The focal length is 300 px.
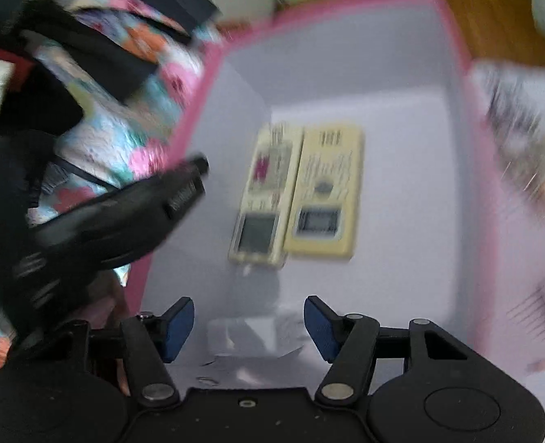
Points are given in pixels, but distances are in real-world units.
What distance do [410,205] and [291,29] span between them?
0.566ft

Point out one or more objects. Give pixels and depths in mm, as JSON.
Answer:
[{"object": "pink box", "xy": [468, 181], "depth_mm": 194}, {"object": "TCL remote", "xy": [327, 193], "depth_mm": 243}, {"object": "QUNDA remote", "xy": [266, 197], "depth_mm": 272}]

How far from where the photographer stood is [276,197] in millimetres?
266

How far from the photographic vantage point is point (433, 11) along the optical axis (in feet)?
0.52

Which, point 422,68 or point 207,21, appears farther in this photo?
point 207,21

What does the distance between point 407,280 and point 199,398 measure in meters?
0.18

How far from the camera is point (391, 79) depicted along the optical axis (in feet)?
0.80

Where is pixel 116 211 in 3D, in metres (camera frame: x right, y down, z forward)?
(-0.066, -0.005, 0.117)

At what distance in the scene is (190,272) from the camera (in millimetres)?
234

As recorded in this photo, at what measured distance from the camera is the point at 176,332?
0.10 m

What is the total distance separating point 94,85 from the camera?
2.290 feet

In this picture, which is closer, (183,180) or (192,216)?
(183,180)

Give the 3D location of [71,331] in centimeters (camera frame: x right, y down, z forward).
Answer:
(-6.0, 3.3, 7.3)

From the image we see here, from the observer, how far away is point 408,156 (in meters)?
0.23

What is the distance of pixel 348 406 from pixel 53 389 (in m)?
0.06

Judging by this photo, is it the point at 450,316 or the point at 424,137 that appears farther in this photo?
the point at 424,137

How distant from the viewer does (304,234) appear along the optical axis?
9.46 inches

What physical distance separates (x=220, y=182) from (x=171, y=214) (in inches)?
5.06
